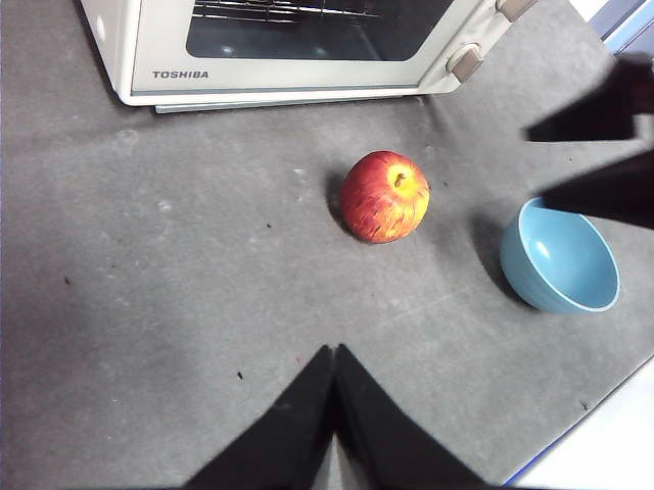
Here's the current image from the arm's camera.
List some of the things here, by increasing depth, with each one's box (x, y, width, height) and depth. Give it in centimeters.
1. white toaster oven: [82, 0, 453, 112], 32.5 cm
2. red apple: [339, 151, 90, 92], 36.9 cm
3. light blue bowl: [501, 198, 118, 115], 49.6 cm

